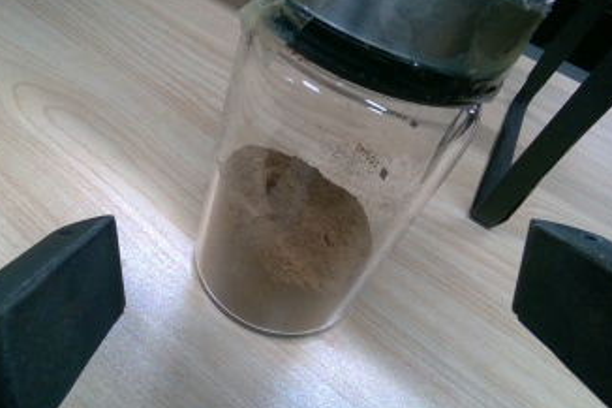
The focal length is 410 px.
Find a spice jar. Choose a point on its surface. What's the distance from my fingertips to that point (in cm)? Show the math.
Where the fingertips would meet: at (312, 232), depth: about 11.2 cm
Spice jar: at (370, 66), depth: about 6.7 cm
Forward = object depth - fingertip depth = 6.7 - 11.2 = -4.5 cm
Right of the fingertips: about 0.6 cm
Down from the fingertips: about -3.1 cm
Distance = sqrt(forward^2 + right^2 + down^2) = sqrt((-4.5)^2 + 0.6^2 + (-3.1)^2) = 5.5 cm
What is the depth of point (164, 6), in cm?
27.8
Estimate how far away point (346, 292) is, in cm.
12.0
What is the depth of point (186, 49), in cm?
24.2
